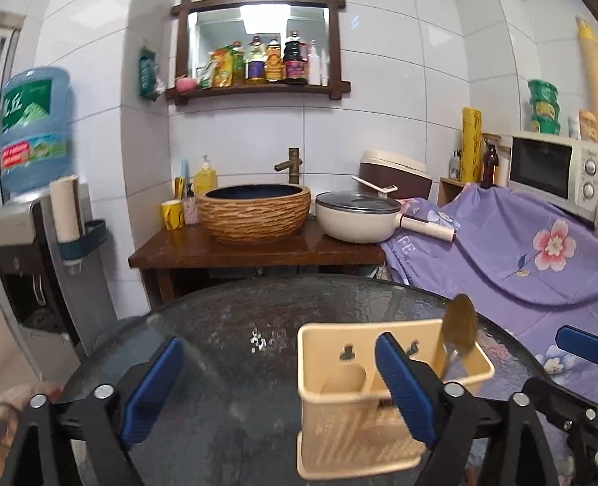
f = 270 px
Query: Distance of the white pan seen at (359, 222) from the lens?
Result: about 74.9 cm
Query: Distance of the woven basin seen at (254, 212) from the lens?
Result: about 72.8 cm
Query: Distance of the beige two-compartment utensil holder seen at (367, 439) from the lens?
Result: about 15.4 cm
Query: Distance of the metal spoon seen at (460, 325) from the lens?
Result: about 17.6 cm
